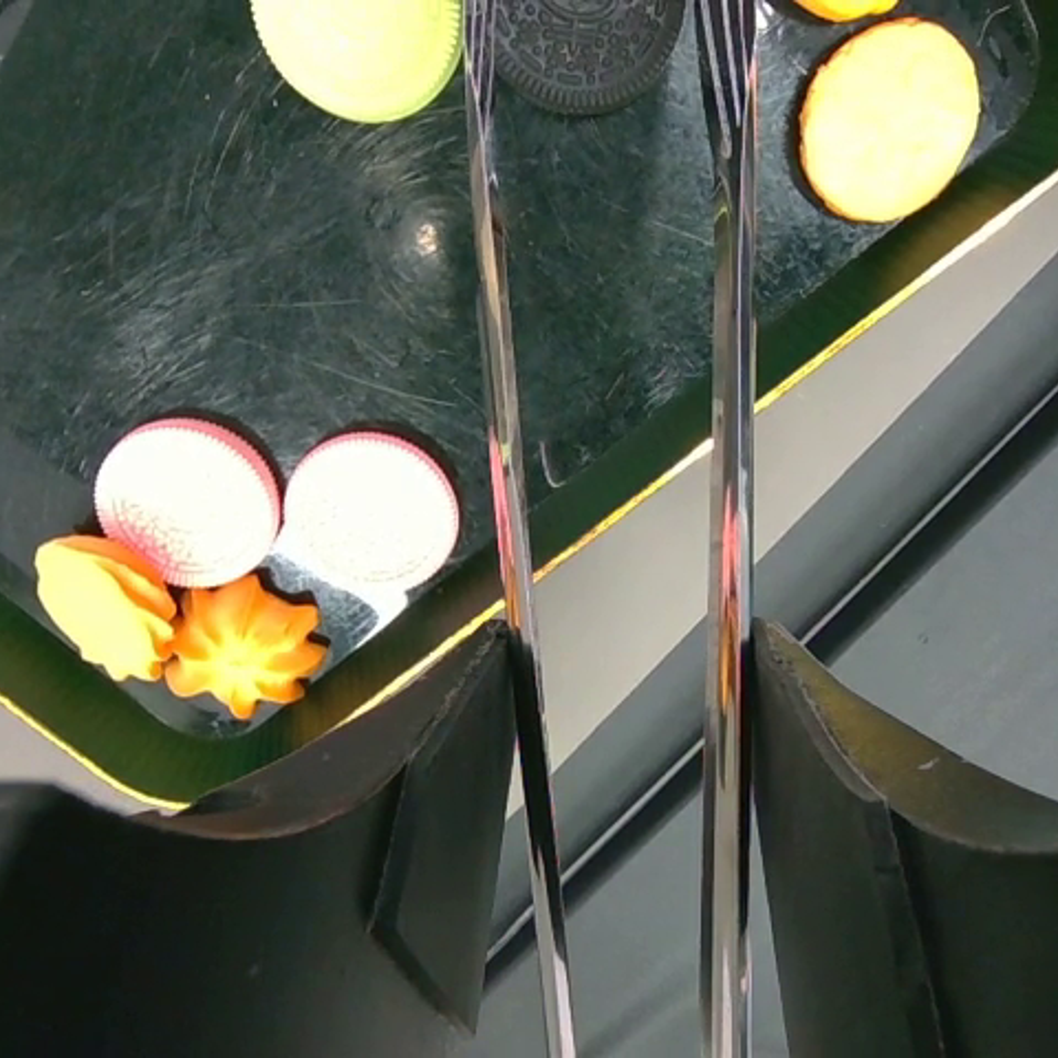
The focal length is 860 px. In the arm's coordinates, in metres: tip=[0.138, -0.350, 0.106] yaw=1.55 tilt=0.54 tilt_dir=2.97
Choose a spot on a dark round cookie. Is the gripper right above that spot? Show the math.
Dark round cookie: at (587, 49)
Going straight down, the gripper lands at: (607, 513)
Offset right in the image ≈ -0.002 m
Offset up in the image ≈ 0.104 m
Image right, in the arm's axes = (cos(yaw), sin(yaw)) = (cos(1.55), sin(1.55)) = (0.021, 1.000)
Image up, in the arm's axes = (-sin(yaw), cos(yaw)) = (-1.000, 0.021)
Move = offset right × image right + offset up × image up = -0.002 × (0.021, 1.000) + 0.104 × (-1.000, 0.021) = (-0.104, 0.000) m
Target = tip + move = (0.138, -0.350) + (-0.104, 0.000) = (0.034, -0.350) m
Distance to move = √((-0.104)² + 0.000²) = 0.104 m
Lined up (within 0.02 m)? 0.104 ≥ 0.02, so no
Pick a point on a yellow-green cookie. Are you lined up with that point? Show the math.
Yellow-green cookie: at (362, 45)
Going straight down, the gripper lands at: (607, 513)
Offset right in the image ≈ -0.050 m
Offset up in the image ≈ 0.105 m
Image right, in the arm's axes = (cos(yaw), sin(yaw)) = (cos(1.55), sin(1.55)) = (0.021, 1.000)
Image up, in the arm's axes = (-sin(yaw), cos(yaw)) = (-1.000, 0.021)
Move = offset right × image right + offset up × image up = -0.050 × (0.021, 1.000) + 0.105 × (-1.000, 0.021) = (-0.106, -0.048) m
Target = tip + move = (0.138, -0.350) + (-0.106, -0.048) = (0.032, -0.398) m
Distance to move = √((-0.106)² + (-0.048)²) = 0.116 m
Lined up (within 0.02 m)? 0.116 ≥ 0.02, so no
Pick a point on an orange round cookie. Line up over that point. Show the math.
Orange round cookie: at (889, 122)
Going straight down, the gripper lands at: (607, 513)
Offset right in the image ≈ 0.067 m
Offset up in the image ≈ 0.090 m
Image right, in the arm's axes = (cos(yaw), sin(yaw)) = (cos(1.55), sin(1.55)) = (0.021, 1.000)
Image up, in the arm's axes = (-sin(yaw), cos(yaw)) = (-1.000, 0.021)
Move = offset right × image right + offset up × image up = 0.067 × (0.021, 1.000) + 0.090 × (-1.000, 0.021) = (-0.089, 0.069) m
Target = tip + move = (0.138, -0.350) + (-0.089, 0.069) = (0.049, -0.281) m
Distance to move = √((-0.089)² + 0.069²) = 0.113 m
Lined up before moving (within 0.02 m)? 0.113 ≥ 0.02, so no
